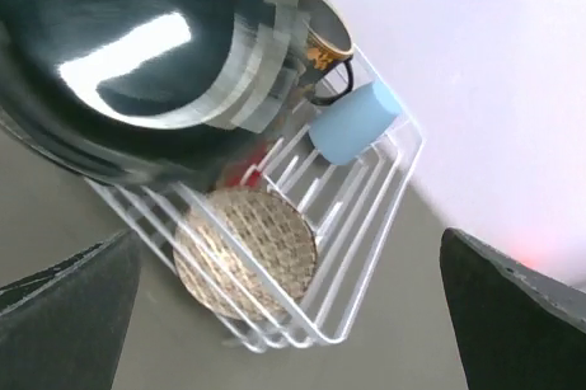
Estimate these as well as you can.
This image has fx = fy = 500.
Considering only the image's vertical axis, the way the black dish seen at (112, 27) lies from the beige bowl seen at (280, 231) is up.
For it to be horizontally centred in the picture, the black dish seen at (112, 27) would have to travel to the right.
To line up with the beige bowl seen at (280, 231), the gripper should sidestep left.
toward the beige bowl seen at (280, 231), the camera-relative depth direction for the black dish seen at (112, 27): farther
